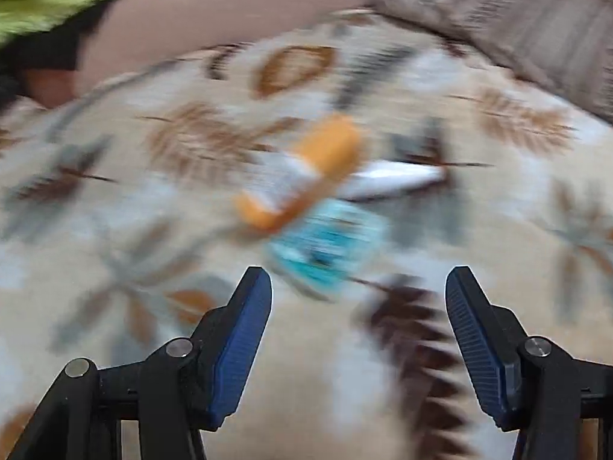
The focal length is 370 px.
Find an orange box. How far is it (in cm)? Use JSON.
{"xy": [301, 169], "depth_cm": 25.6}
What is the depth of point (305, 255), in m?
0.255
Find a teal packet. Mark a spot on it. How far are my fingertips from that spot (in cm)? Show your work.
Where the fingertips would meet: pixel (359, 275), depth ≈ 13.1 cm
Teal packet: pixel (328, 244), depth ≈ 26.2 cm
Forward = object depth - fingertip depth = 26.2 - 13.1 = 13.1 cm
Right of the fingertips ≈ -2.2 cm
Down from the fingertips ≈ 1.2 cm
Distance = √(forward² + right² + down²) = √(13.1² + (-2.2)² + 1.2²) = 13.3 cm
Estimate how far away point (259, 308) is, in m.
0.101
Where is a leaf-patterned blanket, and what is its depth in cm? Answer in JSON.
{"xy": [132, 200], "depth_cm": 28.7}
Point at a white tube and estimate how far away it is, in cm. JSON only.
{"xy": [392, 181], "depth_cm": 32.1}
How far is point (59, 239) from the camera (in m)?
0.243
